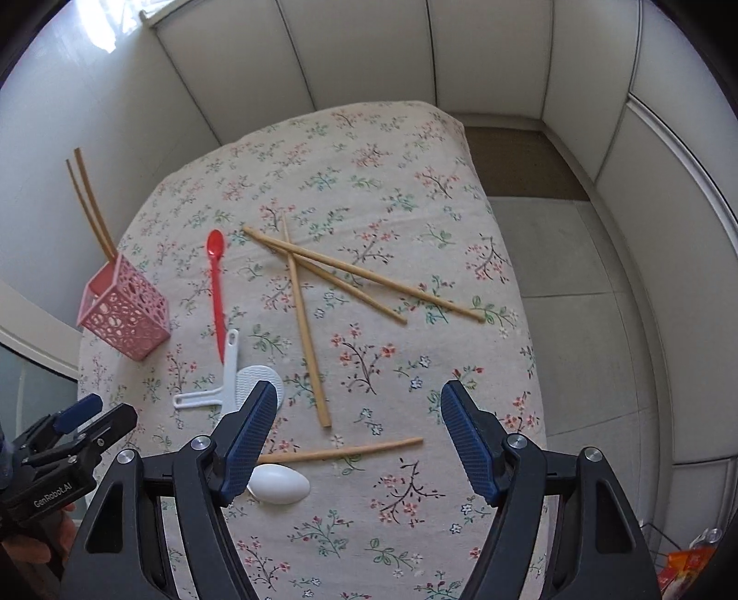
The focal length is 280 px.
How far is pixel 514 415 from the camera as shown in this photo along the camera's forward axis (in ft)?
0.607

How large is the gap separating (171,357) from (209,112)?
0.951 meters

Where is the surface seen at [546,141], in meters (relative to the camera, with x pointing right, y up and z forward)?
(0.708, 0.646, 0.752)

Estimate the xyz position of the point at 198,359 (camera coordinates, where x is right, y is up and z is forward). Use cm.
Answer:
(-17.0, -5.0, 26.1)

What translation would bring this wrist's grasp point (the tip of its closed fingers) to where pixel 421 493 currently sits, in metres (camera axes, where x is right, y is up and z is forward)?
(0.045, -0.100, 0.050)

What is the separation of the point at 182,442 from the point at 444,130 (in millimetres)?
521

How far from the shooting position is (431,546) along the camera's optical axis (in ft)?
0.518

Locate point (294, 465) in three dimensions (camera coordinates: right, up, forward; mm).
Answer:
(-54, -127, 205)

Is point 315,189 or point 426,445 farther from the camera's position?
point 315,189

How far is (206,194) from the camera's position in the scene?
0.388 metres

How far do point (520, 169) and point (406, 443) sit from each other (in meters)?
0.887

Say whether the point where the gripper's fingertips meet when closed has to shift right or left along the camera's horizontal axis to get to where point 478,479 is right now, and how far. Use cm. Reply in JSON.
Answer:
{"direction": "right", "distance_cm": 3.5}

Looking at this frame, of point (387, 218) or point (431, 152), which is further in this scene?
point (431, 152)

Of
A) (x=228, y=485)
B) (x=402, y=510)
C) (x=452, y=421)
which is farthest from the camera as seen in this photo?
(x=402, y=510)

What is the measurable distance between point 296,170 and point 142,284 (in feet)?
0.839

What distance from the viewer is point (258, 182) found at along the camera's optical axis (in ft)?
1.199

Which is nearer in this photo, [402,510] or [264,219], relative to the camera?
[402,510]

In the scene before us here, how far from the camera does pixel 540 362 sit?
1.601 ft

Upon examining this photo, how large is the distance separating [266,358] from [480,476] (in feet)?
0.710

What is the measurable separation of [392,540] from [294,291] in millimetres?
235

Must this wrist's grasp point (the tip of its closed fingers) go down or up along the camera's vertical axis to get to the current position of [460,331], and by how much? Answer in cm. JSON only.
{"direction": "up", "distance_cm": 2.0}

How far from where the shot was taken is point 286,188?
34.5 centimetres

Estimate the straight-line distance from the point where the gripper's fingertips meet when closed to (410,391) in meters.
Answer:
0.095

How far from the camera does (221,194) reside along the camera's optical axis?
374 mm

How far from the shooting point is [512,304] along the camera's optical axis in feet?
0.738

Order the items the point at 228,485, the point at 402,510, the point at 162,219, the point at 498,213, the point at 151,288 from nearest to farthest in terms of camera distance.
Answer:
the point at 228,485 → the point at 402,510 → the point at 151,288 → the point at 162,219 → the point at 498,213

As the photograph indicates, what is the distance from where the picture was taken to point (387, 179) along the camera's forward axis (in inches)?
12.49
